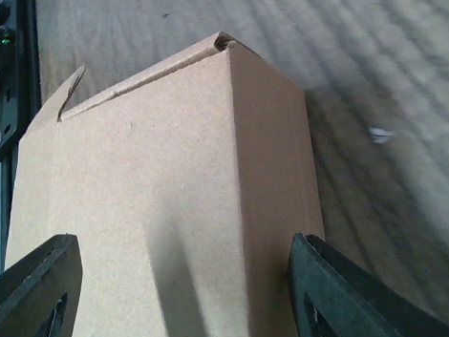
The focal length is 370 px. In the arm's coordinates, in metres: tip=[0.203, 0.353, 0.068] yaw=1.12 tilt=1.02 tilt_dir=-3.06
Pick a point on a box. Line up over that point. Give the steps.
Box: pixel (172, 199)
Spot straight below the gripper: (189, 256)
Offset right in the picture ~ -0.007 m
Offset up in the picture ~ 0.016 m
Picture right, in the arm's axes = (cos(yaw), sin(yaw)) = (cos(1.12), sin(1.12)) = (0.436, 0.900)
Picture up, in the arm's axes = (-sin(yaw), cos(yaw)) = (-0.900, 0.436)
Move = offset right * picture right + offset up * picture up = -0.007 * (0.436, 0.900) + 0.016 * (-0.900, 0.436) = (-0.017, 0.001) m
Goal = tip + move = (0.203, 0.353) + (-0.017, 0.001) = (0.186, 0.354) m
Distance to move = sqrt((-0.017)**2 + 0.001**2) = 0.017 m
Lined up before the move (within 0.02 m)? 0.017 < 0.02, so yes
